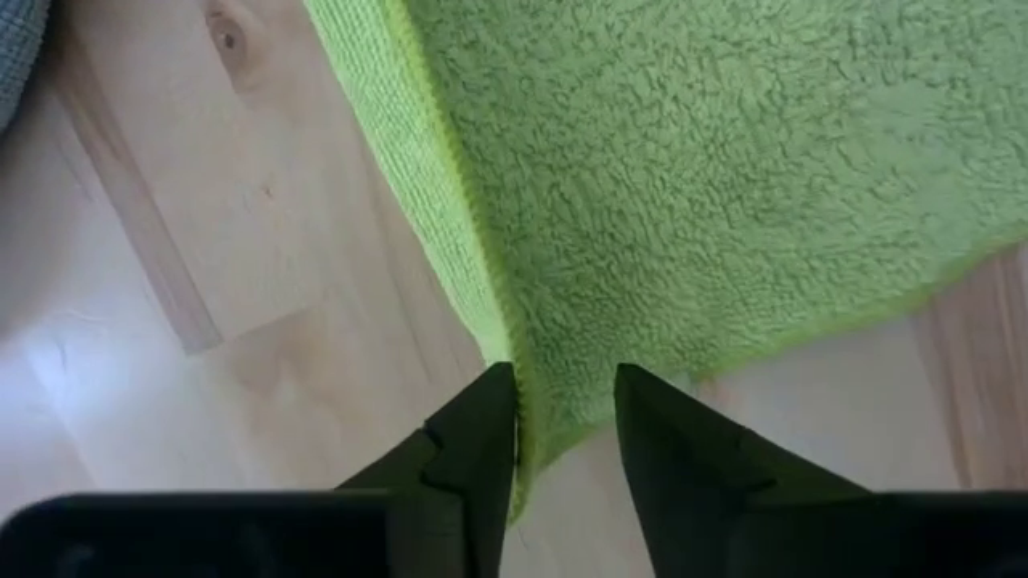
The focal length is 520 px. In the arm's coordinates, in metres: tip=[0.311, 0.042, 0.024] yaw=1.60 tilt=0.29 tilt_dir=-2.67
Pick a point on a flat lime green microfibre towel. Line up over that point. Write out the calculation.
Flat lime green microfibre towel: pixel (705, 191)
Spot straight below the gripper: (568, 369)
Error right in the image ≈ 0.030 m
Error up in the image ≈ 0.041 m
Image right, in the arm's axes = (cos(yaw), sin(yaw)) = (cos(1.60), sin(1.60)) = (-0.029, 1.000)
Image up, in the arm's axes = (-sin(yaw), cos(yaw)) = (-1.000, -0.029)
Move = error right × image right + error up × image up = 0.030 × (-0.029, 1.000) + 0.041 × (-1.000, -0.029) = (-0.042, 0.029) m
New position = tip + move = (0.311, 0.042) + (-0.042, 0.029) = (0.269, 0.071) m
Distance to move = √((-0.042)² + 0.029²) = 0.051 m
Lined up before moving (within 0.02 m)? 0.051 ≥ 0.02, so no
